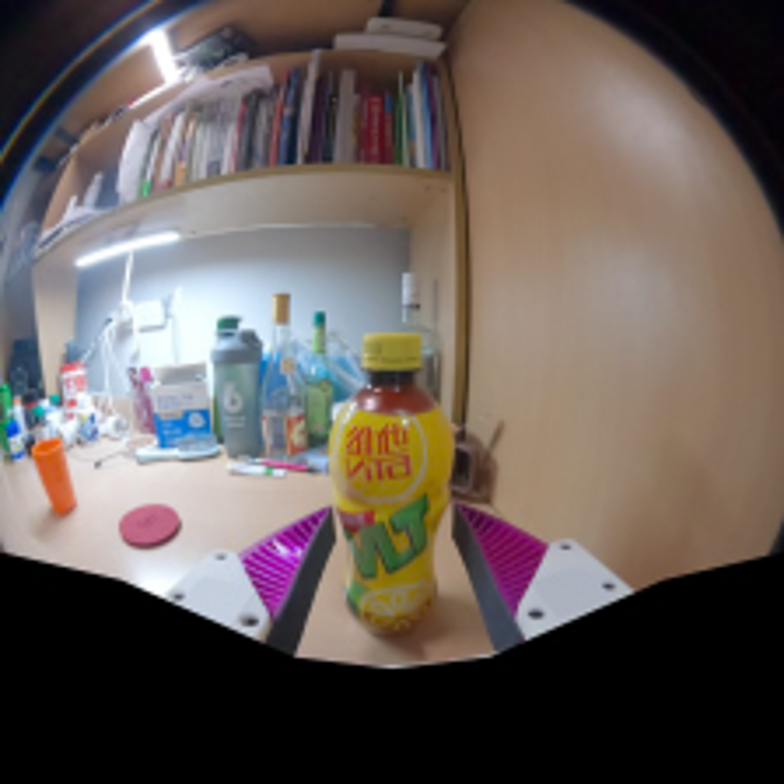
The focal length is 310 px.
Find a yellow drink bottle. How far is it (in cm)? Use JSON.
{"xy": [390, 446], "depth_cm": 13.7}
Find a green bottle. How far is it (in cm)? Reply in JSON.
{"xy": [320, 393], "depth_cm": 52.2}
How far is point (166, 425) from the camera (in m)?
0.467
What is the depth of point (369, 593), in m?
0.160
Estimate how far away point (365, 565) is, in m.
0.155
